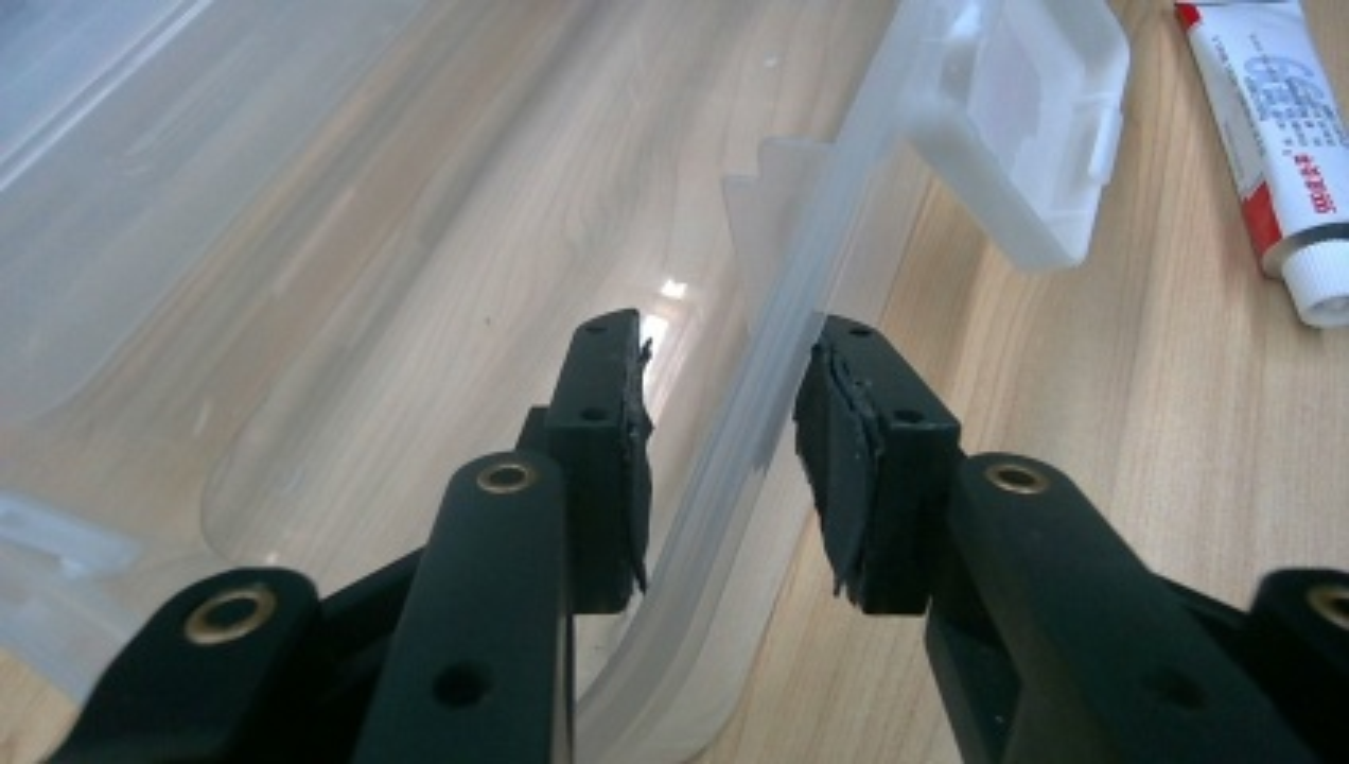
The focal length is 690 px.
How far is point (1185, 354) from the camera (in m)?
0.17
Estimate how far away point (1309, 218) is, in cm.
16.3
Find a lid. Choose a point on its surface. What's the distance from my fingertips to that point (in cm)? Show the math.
Where the fingertips would meet: pixel (736, 394), depth ~ 11.2 cm
Lid: pixel (1318, 294), depth ~ 15.9 cm
Forward = object depth - fingertip depth = 15.9 - 11.2 = 4.7 cm
Right of the fingertips ~ 13.9 cm
Down from the fingertips ~ -2.2 cm
Total distance = sqrt(forward**2 + right**2 + down**2) = sqrt(4.7**2 + 13.9**2 + (-2.2)**2) = 14.8 cm
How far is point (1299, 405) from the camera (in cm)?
16.3
